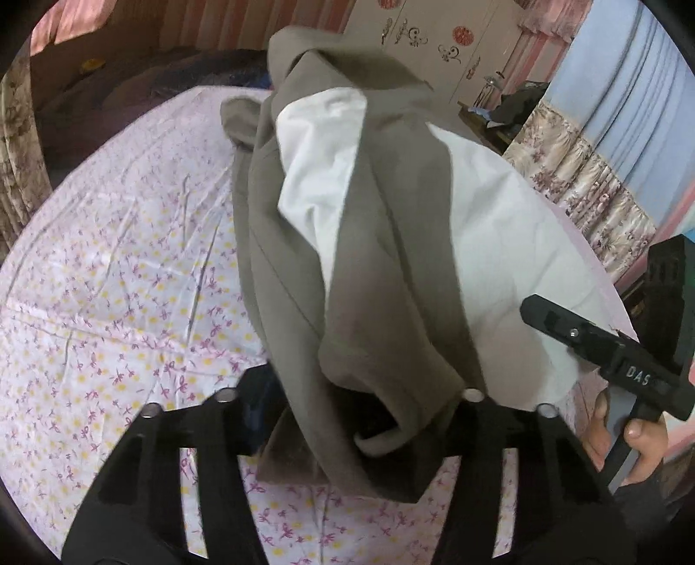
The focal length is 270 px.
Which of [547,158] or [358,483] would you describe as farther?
[547,158]

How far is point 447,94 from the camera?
2.043 m

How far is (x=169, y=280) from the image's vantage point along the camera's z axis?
0.422ft

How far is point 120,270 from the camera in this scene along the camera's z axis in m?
0.118

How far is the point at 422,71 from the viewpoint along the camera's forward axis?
1.882 m

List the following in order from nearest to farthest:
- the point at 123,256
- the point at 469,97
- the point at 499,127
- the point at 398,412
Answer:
the point at 398,412
the point at 123,256
the point at 499,127
the point at 469,97

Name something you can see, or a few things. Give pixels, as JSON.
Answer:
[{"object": "white wardrobe", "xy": [434, 39]}, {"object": "dark couch", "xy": [108, 87]}, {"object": "pink flowered sheet", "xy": [108, 283]}]

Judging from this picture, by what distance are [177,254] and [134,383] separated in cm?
8.2

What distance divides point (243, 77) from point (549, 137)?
4.488ft

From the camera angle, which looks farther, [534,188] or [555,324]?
[534,188]

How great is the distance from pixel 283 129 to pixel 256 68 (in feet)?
5.901

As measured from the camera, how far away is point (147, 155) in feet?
0.619

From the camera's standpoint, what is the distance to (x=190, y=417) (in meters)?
0.066

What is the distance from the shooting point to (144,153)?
0.189m

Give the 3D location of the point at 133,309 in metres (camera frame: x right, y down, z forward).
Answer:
(-0.116, 0.016, 0.110)

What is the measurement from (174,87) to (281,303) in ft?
4.688

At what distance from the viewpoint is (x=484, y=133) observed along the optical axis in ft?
4.759

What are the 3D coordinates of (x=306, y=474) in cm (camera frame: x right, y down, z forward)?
(-1.8, 8.3, 9.1)
